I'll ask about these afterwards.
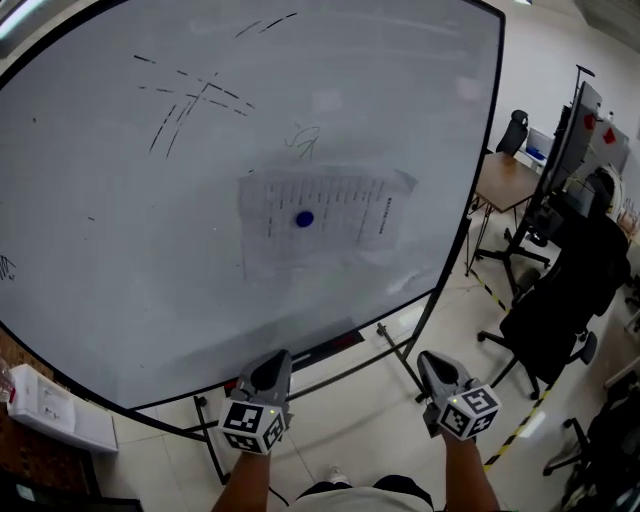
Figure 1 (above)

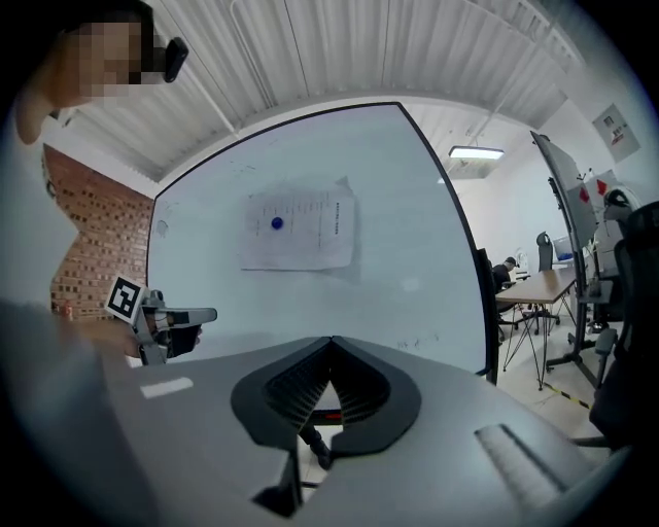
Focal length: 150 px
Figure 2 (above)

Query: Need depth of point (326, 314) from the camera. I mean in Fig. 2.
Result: 0.315 m
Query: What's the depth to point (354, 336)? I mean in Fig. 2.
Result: 0.299 m
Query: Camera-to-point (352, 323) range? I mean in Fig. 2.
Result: 0.303 m
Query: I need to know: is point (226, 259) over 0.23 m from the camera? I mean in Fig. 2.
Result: yes
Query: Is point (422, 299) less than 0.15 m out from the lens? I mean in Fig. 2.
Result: no
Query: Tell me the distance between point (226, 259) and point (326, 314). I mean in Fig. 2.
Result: 0.308 m
